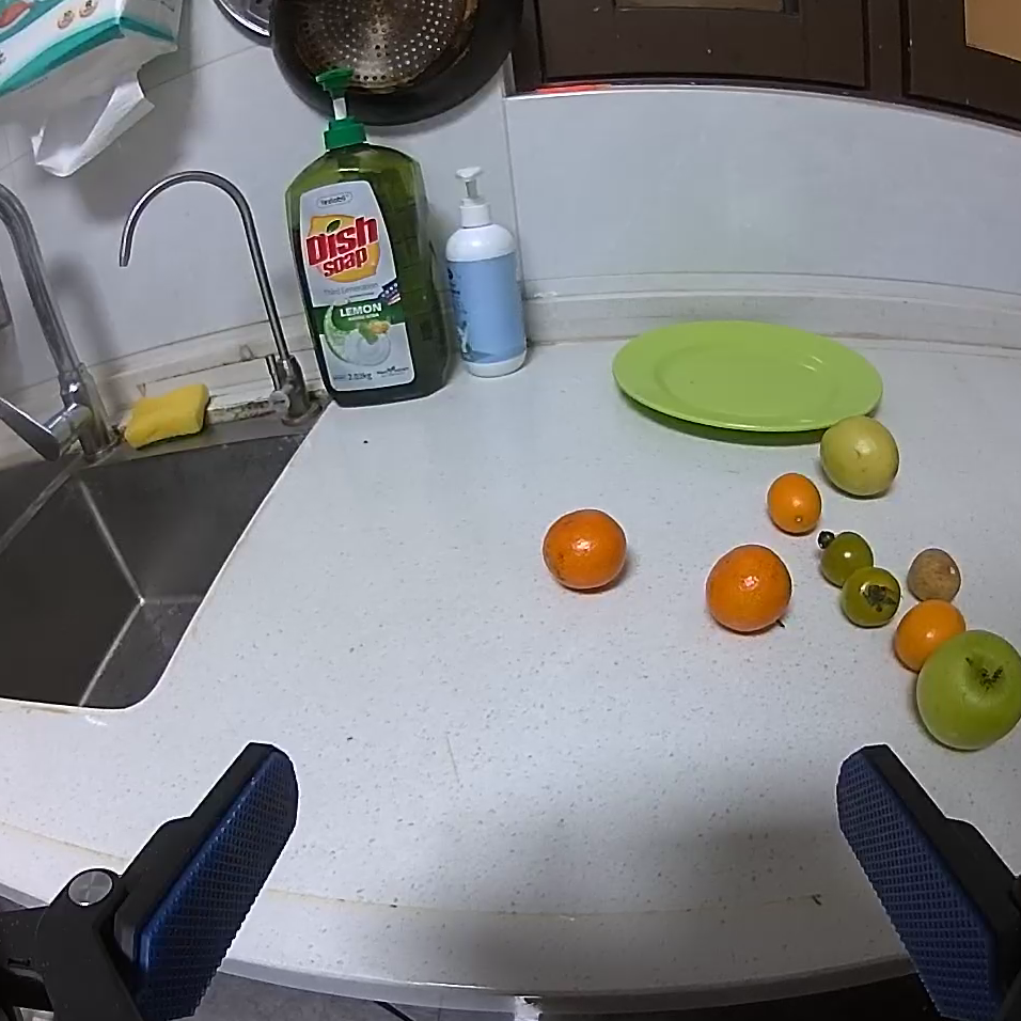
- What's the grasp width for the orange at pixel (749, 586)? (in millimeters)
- roughly 40 mm
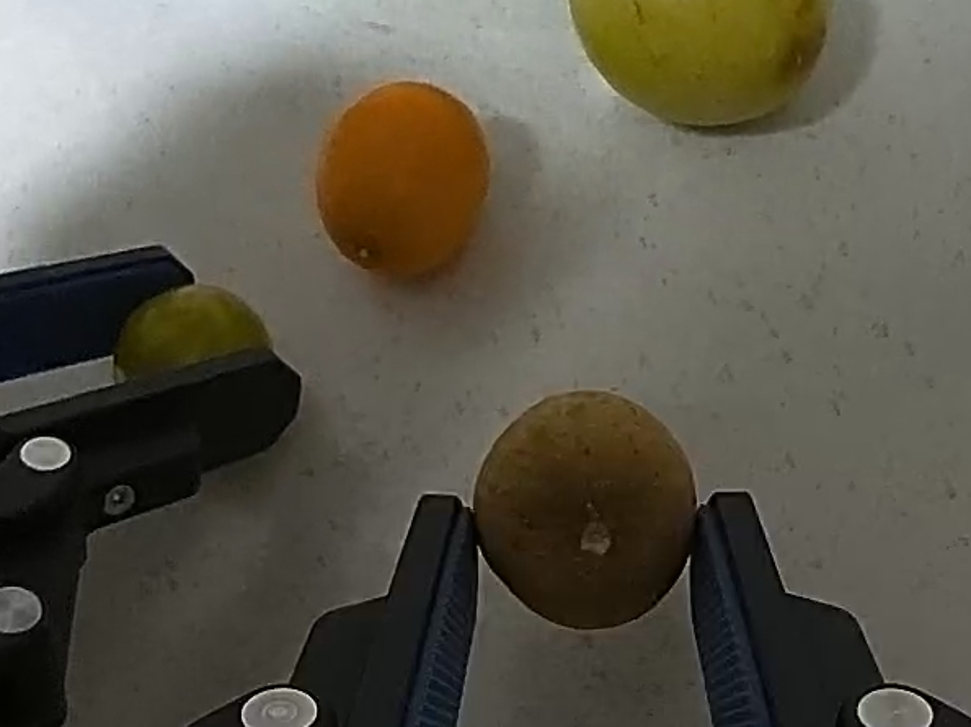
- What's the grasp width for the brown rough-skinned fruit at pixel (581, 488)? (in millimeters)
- roughly 27 mm
